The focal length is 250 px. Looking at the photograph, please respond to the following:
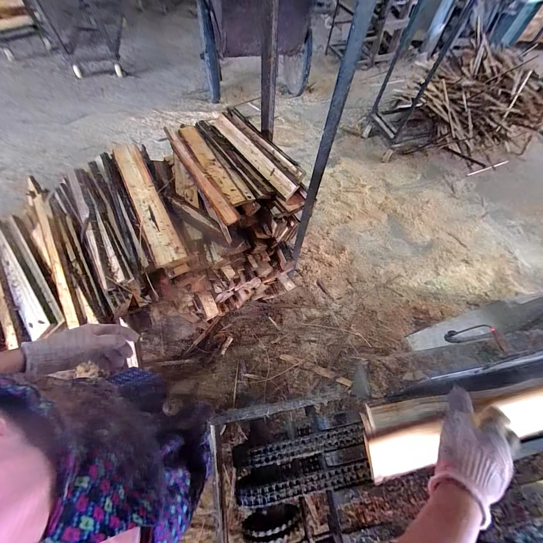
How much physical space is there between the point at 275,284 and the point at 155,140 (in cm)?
189.5

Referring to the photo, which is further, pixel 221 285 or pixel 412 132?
pixel 412 132

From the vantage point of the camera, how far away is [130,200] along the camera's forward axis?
90.8cm

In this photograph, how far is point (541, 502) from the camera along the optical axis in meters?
0.477

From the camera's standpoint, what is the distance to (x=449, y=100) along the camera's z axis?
195.4cm

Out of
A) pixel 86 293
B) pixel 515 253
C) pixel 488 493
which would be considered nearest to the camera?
pixel 488 493

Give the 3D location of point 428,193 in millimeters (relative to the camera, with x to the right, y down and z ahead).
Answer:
(1229, -614, 1976)

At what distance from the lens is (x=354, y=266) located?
1.670 meters

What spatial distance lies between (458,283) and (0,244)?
2334 millimetres

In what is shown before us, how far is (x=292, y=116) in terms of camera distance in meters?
2.295

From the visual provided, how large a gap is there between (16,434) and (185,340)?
48.38 inches

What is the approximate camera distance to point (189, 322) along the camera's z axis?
1.443 metres

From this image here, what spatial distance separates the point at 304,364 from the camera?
1.362 metres

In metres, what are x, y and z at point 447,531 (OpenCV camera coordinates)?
(0.189, 0.279, 0.270)

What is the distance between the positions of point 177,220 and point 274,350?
0.853 meters

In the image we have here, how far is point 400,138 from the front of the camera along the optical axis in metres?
1.985

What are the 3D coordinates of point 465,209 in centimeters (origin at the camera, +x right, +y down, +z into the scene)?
(147.5, -47.1, 191.5)

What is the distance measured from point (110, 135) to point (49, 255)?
1.890 m

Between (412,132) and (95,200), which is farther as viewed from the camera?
(412,132)

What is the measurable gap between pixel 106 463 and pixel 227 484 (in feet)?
3.788

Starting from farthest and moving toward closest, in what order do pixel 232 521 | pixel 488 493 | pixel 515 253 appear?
pixel 515 253 → pixel 232 521 → pixel 488 493

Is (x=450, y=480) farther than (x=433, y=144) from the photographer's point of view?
No

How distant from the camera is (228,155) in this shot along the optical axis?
102.6cm
